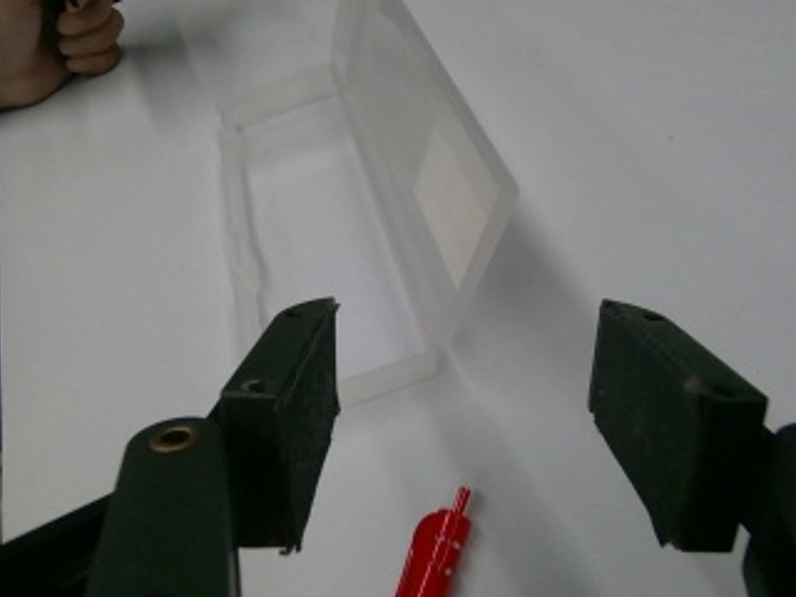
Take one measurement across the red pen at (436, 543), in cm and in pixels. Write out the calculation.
Physical size ~ 1.5 cm
Edges: (414, 536), (461, 552)
Size in the image = sqrt((461 - 414)**2 + (552 - 536)**2) = 50 px
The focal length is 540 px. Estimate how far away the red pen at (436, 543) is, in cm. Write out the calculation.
Depth = focal length * physical size / size in the image = 540 * 1.5 / 50 = 16.2 cm
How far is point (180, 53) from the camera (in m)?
0.407
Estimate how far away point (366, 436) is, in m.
0.202
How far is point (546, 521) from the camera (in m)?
0.174
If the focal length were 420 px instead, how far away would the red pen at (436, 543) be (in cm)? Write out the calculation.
Depth = focal length * physical size / size in the image = 420 * 1.5 / 50 = 12.6 cm
